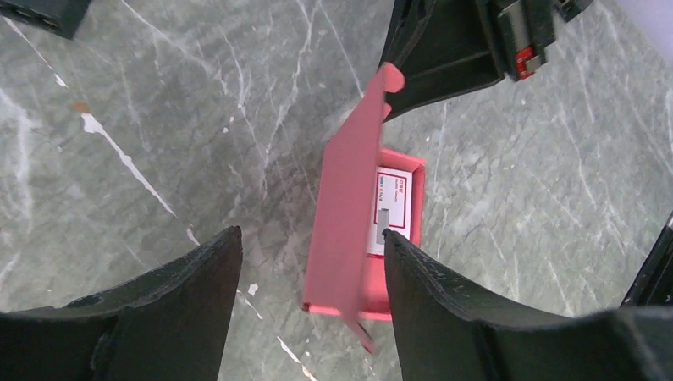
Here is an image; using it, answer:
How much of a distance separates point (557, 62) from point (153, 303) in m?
0.490

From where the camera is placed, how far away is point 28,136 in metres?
0.237

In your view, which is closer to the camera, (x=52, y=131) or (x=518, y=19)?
(x=518, y=19)

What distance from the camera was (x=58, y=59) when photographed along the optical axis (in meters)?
0.255

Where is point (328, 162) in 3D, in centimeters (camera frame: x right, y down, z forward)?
(-0.7, -2.1, 28.0)

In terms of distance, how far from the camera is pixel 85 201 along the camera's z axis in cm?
23.9

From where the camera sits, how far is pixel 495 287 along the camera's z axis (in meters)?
0.325

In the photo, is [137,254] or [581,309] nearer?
[137,254]

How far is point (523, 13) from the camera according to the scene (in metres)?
0.170

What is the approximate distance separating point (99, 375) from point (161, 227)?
0.692ft

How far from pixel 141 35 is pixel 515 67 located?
266 millimetres

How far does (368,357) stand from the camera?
274 mm

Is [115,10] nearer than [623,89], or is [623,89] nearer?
[115,10]

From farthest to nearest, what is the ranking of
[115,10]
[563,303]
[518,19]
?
[563,303] → [115,10] → [518,19]

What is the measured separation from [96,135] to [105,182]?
3.5cm

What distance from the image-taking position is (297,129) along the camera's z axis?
0.301 metres

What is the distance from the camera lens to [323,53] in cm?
32.8

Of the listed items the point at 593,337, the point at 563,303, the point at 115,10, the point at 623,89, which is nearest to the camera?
the point at 593,337

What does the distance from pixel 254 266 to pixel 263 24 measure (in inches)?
8.09

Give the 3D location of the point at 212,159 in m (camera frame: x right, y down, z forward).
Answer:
(-0.094, -0.023, 0.273)

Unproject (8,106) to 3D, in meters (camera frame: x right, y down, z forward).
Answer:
(-0.221, -0.057, 0.238)

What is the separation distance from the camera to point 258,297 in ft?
0.851

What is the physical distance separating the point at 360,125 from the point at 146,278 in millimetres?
153
